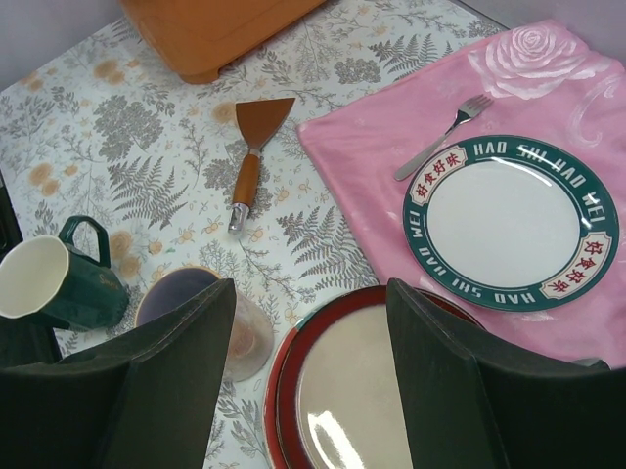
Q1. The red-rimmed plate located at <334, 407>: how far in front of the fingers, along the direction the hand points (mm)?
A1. around 23mm

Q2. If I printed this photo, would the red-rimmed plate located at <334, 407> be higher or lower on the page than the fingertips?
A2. lower

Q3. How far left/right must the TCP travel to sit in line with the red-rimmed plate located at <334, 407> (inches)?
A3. right 0.8in

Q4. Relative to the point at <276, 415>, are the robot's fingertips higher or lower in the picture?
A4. higher

